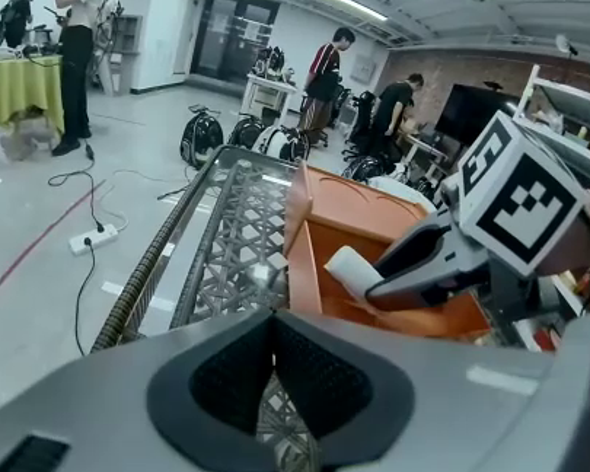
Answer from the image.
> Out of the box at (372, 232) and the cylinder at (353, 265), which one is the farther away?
box
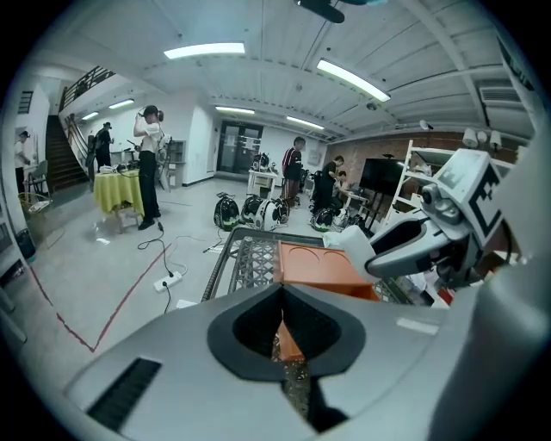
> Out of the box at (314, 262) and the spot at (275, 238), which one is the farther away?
spot at (275, 238)
